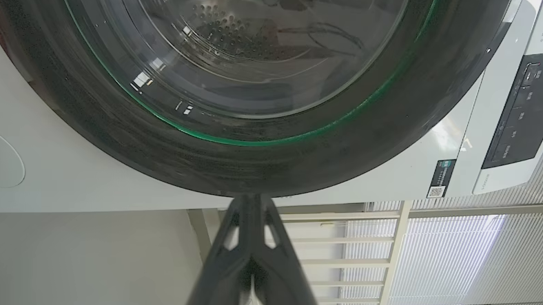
Query: What's the range from the camera to the spot at (302, 111)? Give it in inches. No need to be exact. Just the number.
Result: 16
Query: I'm checking: the spot at (61, 226) further than 10 inches from the camera? (yes/no)
Result: yes
Query: Find the distance between the spot at (302, 111) and the spot at (226, 130). Give it in inches. No need to be exact. Just the number.
Result: 4
Query: Tell me the distance from the viewpoint to the spot at (224, 120). Give it in inches. No need to be exact. Just the number.
Result: 16
Query: Estimate the camera's range to the spot at (226, 130). Give it in inches. No need to be exact. Just the number.
Result: 16
Query: Estimate depth: the spot at (344, 109). Give it in inches. No need to be exact. Just the number.
Result: 15
